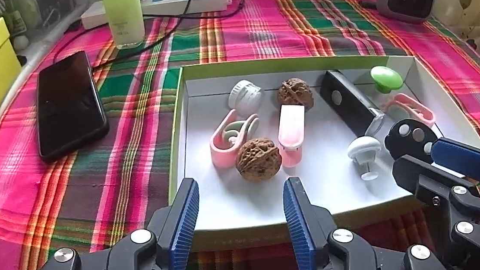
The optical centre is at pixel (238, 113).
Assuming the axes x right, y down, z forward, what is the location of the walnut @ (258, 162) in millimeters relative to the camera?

(11, 28, 166)

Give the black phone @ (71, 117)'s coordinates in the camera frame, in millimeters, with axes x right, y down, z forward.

(-162, 0, 219)

